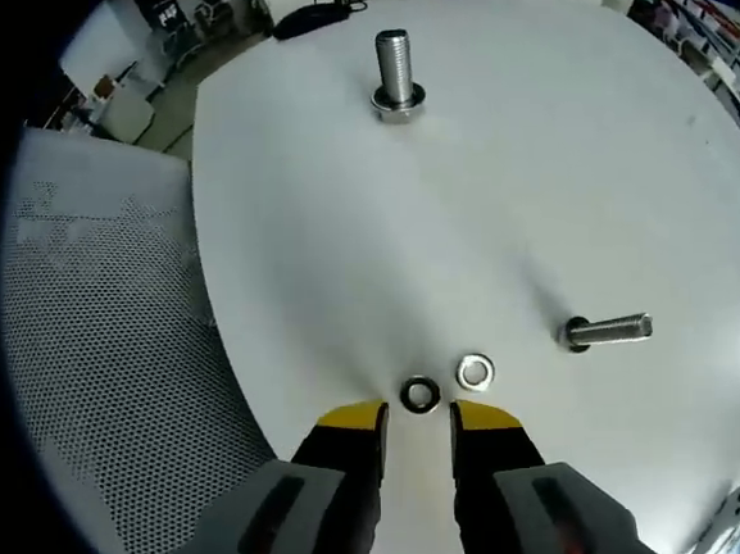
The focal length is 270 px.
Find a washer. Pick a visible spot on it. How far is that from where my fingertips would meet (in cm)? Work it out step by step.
Where the fingertips would meet: at (429, 394), depth ≈ 12.8 cm
Washer: at (420, 395), depth ≈ 12.3 cm
Forward = object depth − fingertip depth = 12.3 − 12.8 = -0.5 cm
Right of the fingertips ≈ -0.5 cm
Down from the fingertips ≈ -0.2 cm
Straight-line distance = √(forward² + right² + down²) = √((-0.5)² + (-0.5)² + (-0.2)²) = 0.7 cm
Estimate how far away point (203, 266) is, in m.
0.15
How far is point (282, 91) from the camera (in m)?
0.19
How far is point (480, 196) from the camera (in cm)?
14.5
